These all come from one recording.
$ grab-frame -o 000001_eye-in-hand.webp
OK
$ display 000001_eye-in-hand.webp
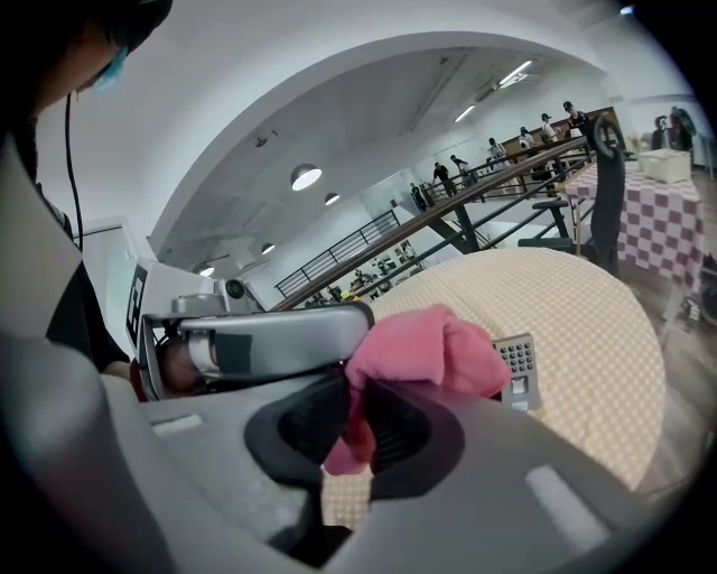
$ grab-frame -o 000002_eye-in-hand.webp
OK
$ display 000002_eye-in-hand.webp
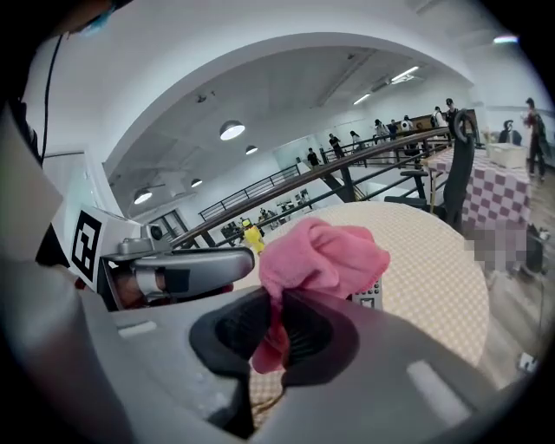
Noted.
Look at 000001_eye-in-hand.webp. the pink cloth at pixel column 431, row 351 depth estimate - 8 centimetres
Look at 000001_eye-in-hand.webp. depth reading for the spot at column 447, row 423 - 5 centimetres
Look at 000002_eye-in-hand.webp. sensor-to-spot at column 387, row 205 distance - 49 centimetres
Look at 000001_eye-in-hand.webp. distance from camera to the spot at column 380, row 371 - 9 centimetres
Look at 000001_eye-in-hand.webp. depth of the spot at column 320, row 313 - 8 centimetres
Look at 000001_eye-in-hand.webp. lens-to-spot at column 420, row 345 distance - 9 centimetres
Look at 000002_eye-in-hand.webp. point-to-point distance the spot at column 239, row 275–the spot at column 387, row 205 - 66 centimetres
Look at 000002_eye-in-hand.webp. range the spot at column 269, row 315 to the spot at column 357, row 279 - 8 centimetres
